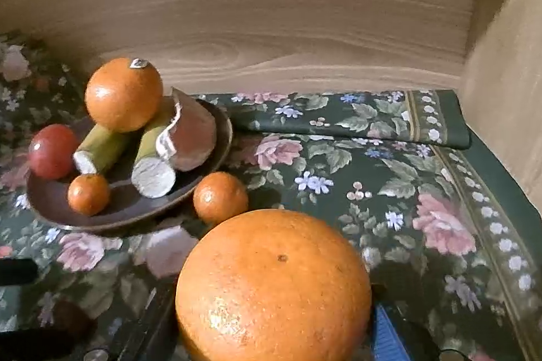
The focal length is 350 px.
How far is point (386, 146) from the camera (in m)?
0.30
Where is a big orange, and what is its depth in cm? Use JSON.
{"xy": [272, 303], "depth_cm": 8.7}
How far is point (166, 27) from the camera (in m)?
0.34
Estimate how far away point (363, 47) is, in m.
0.33
